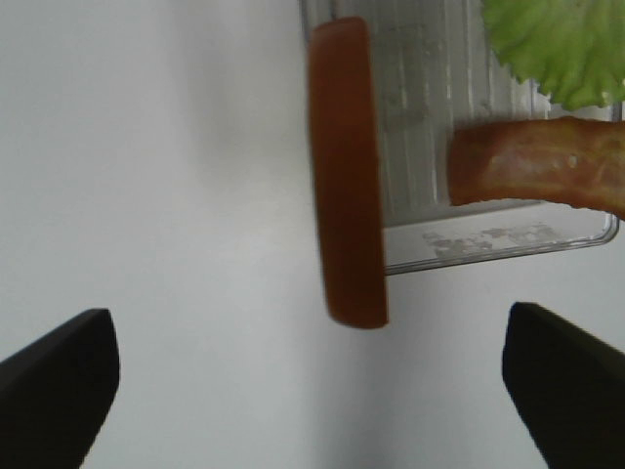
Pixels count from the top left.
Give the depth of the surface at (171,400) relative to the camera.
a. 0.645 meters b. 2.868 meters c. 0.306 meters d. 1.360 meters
c
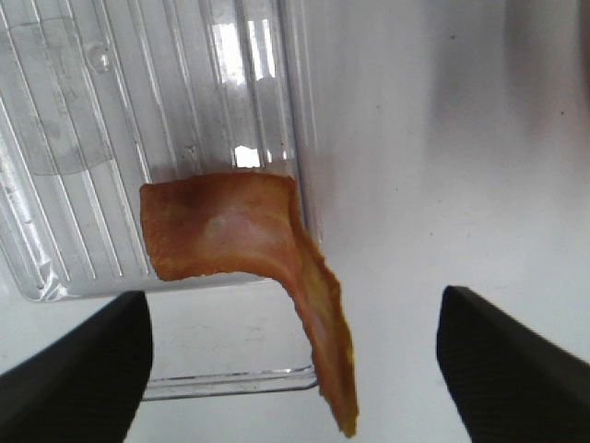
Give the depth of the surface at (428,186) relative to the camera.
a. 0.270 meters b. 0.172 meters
b
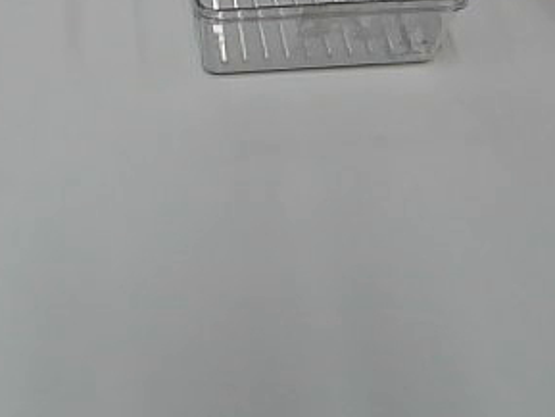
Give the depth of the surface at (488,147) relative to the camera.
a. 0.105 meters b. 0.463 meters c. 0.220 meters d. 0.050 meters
b
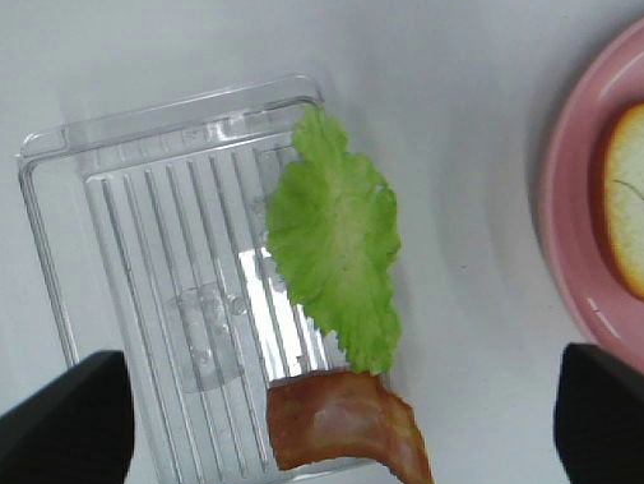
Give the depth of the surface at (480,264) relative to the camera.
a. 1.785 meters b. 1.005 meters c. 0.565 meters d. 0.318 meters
d
